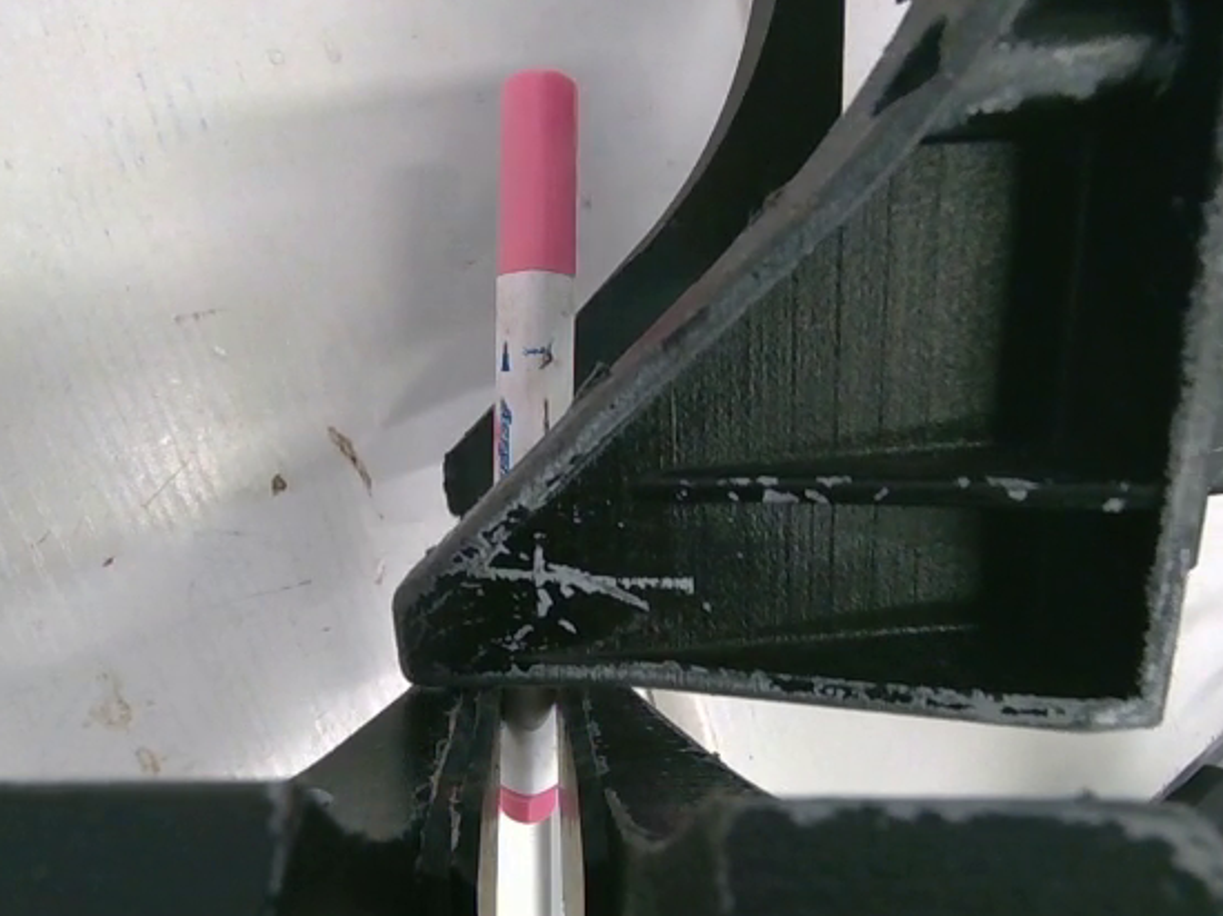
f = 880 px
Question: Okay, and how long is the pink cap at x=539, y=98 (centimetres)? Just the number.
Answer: 2.8

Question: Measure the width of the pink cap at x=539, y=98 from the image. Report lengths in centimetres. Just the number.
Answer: 1.1

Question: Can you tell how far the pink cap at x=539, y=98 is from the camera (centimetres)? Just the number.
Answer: 12.9

